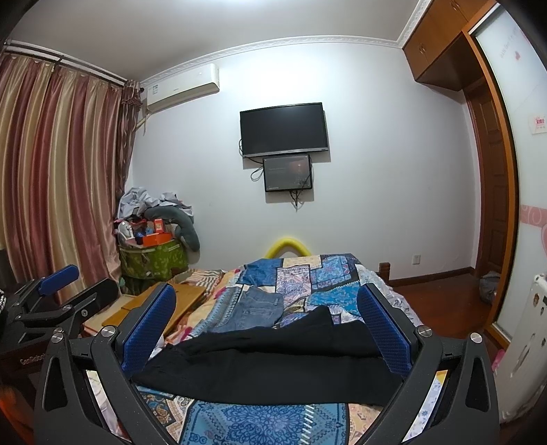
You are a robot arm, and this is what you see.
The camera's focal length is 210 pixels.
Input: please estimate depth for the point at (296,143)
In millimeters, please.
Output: Its depth is about 1681 millimeters.
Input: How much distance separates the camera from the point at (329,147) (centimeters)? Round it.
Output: That's 172 centimeters.
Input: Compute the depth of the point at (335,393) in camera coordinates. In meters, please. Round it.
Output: The point at (335,393) sits about 0.28 meters away.
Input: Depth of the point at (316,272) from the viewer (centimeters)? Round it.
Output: Estimated at 101 centimeters.
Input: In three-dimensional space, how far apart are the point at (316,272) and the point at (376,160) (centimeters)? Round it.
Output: About 123 centimeters.
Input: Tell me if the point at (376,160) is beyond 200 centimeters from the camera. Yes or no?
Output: No
